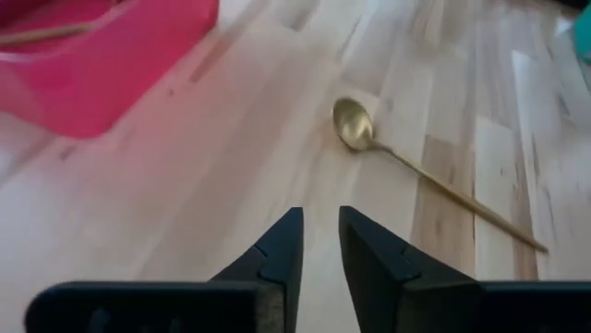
Query: teleop check: sideways distance from claw to the gold spoon near [354, 128]?
[A] left 3.0 centimeters
[B] right 3.0 centimeters
Result: B
Query: As viewed from the wrist camera, by how much is the gold spoon near [354, 128] above or below the gripper's line?
Result: up 1.0 centimeters
